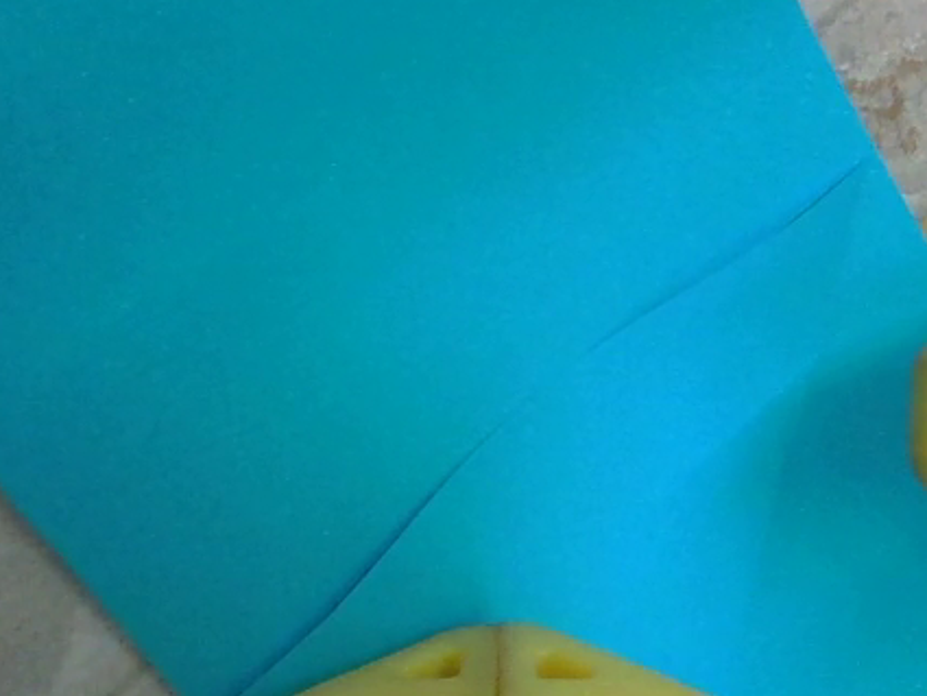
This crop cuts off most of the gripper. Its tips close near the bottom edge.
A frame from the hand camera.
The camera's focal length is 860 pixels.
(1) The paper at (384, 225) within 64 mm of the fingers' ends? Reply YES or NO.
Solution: YES
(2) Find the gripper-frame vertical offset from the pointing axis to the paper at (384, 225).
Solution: up: 48 mm
